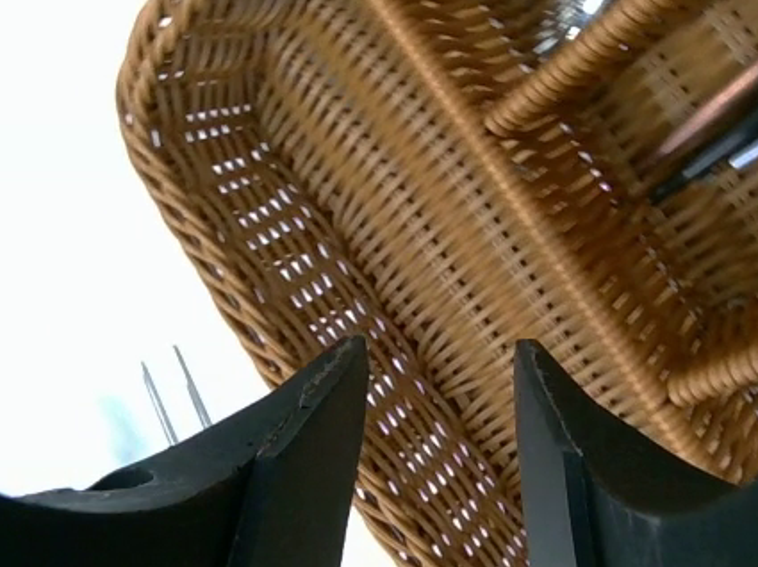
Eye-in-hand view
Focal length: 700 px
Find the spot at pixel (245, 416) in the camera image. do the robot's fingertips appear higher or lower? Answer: The robot's fingertips are higher in the camera image.
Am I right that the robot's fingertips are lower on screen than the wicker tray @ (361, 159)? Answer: Yes.
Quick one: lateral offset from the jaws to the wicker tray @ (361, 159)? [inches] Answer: Probably 1.4 inches left.
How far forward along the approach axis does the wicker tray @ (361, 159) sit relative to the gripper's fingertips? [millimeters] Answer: The wicker tray @ (361, 159): 120 millimeters.
